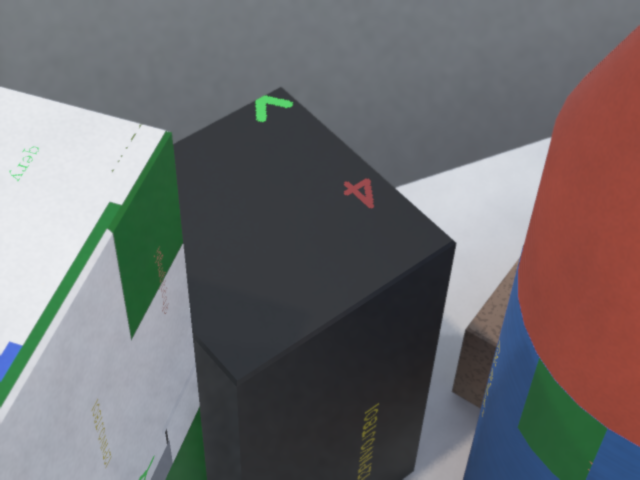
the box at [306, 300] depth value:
27 cm
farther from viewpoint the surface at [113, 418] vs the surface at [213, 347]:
the surface at [213, 347]
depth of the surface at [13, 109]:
20 cm
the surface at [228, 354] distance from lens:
26 cm
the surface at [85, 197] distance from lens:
18 cm
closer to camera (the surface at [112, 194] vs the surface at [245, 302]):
the surface at [112, 194]
